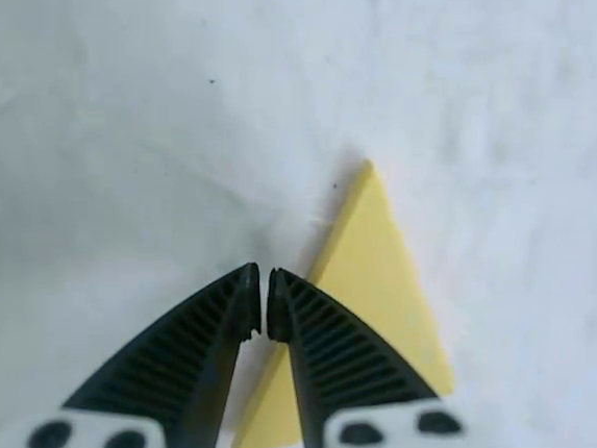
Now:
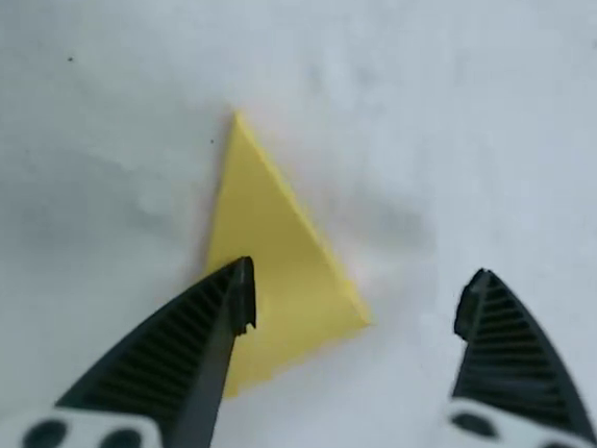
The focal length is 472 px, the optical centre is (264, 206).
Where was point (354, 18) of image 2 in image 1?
[504, 88]
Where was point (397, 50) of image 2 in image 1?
[538, 125]
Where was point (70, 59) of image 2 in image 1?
[210, 84]
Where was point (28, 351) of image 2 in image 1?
[86, 374]
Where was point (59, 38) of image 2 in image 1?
[205, 61]
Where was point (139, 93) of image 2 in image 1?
[272, 128]
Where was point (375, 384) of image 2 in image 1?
out of view
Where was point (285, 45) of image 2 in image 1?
[431, 103]
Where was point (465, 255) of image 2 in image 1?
[558, 334]
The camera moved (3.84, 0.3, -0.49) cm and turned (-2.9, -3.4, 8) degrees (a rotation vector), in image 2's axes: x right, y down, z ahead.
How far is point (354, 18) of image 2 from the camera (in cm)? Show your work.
Match in image 1: (504, 88)
Lens distortion: small
With the camera's turn undone = (504, 88) rotated by (2.9, 3.4, -8) degrees = (523, 22)
Parallax in x = 523 - 354 = 169 px
Pixels from centre = 523 - 264 = 259 px
Depth = (focal length * move right - pixels from centre * move ahead) / parallax = (472 * 3.84 - 259 * (-0.49)) / 169 = (1812.48 - (-126.91)) / 169 = 1939.39 / 169 = 11.5 cm
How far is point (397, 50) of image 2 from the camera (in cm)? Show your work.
Match in image 1: (538, 125)
Lens distortion: small
With the camera's turn undone = (538, 125) rotated by (2.9, 3.4, -8) degrees = (564, 55)
Parallax in x = 564 - 397 = 167 px
Pixels from centre = 564 - 264 = 300 px
Depth = (focal length * move right - pixels from centre * move ahead) / parallax = (472 * 3.84 - 300 * (-0.49)) / 167 = (1812.48 - (-147)) / 167 = 1959.48 / 167 = 11.7 cm
